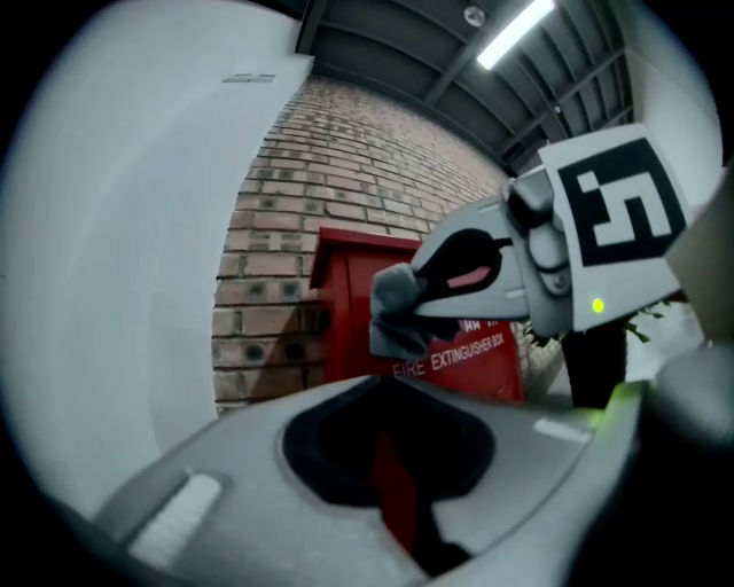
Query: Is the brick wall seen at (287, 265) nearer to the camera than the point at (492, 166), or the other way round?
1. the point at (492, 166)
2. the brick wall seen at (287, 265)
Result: 2.
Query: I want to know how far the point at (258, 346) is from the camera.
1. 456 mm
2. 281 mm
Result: 2.
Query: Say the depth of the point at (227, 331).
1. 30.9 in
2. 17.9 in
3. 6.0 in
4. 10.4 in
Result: 4.
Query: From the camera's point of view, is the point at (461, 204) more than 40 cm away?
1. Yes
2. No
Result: 1.
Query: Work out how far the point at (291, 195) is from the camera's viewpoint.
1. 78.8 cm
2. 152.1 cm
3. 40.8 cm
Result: 3.
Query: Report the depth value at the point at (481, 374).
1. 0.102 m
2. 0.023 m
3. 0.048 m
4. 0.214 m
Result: 4.
